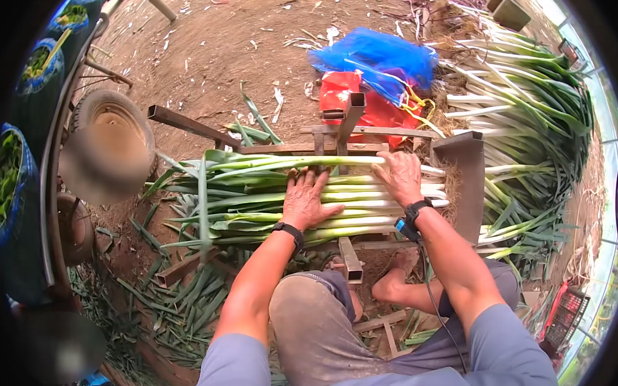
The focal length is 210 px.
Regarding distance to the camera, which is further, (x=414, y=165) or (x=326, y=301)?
(x=414, y=165)

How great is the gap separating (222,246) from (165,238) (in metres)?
0.461

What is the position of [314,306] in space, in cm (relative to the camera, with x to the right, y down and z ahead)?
(0.7, 17.2, 28.5)

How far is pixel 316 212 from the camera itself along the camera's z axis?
500 mm

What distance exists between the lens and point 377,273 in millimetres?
697

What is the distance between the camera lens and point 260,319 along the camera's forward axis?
283mm

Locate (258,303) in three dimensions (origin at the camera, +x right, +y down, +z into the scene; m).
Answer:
(-0.083, 0.179, 0.300)

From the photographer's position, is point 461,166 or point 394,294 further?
point 394,294

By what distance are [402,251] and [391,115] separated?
18.84 inches

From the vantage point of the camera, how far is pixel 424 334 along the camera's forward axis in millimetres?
649

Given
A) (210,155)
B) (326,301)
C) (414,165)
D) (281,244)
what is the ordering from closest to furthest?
(326,301)
(281,244)
(414,165)
(210,155)

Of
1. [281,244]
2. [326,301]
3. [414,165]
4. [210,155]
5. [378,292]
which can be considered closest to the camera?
[326,301]

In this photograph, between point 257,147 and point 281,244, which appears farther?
point 257,147

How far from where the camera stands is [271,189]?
0.555 metres

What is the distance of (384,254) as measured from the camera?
695mm

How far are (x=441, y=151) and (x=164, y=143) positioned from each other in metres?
1.081

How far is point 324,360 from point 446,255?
0.282 meters

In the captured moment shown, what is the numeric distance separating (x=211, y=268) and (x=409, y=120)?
2.963 ft

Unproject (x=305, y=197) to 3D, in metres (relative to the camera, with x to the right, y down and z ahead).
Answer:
(-0.008, 0.011, 0.505)

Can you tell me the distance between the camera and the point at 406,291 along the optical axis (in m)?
0.499

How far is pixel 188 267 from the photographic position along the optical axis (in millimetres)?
379

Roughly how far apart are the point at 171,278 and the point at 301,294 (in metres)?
0.263

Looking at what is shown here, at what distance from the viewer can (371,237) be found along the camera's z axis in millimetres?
691
